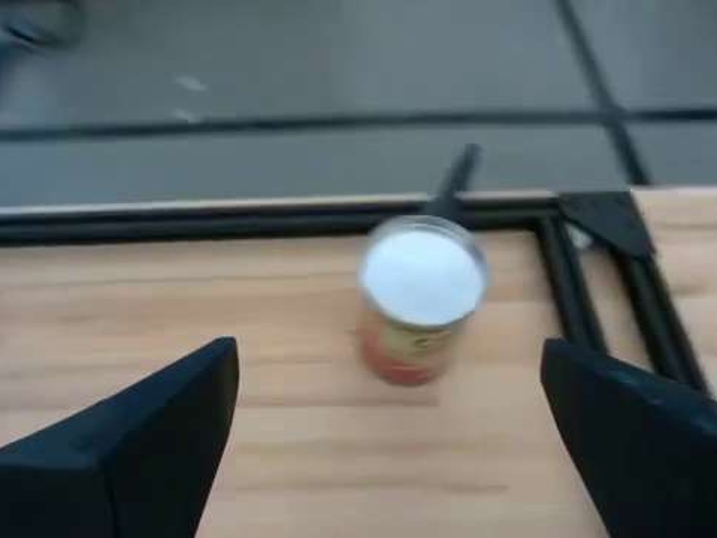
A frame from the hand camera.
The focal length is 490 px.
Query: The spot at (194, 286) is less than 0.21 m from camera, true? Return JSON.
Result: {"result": false}
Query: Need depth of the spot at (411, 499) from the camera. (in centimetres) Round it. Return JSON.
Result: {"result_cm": 29}
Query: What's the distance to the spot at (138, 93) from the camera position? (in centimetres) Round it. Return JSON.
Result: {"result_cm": 180}
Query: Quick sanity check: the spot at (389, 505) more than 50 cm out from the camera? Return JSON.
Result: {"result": false}
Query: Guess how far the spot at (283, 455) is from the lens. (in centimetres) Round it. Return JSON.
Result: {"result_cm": 31}
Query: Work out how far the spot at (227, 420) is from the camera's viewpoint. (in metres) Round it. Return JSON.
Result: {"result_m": 0.10}
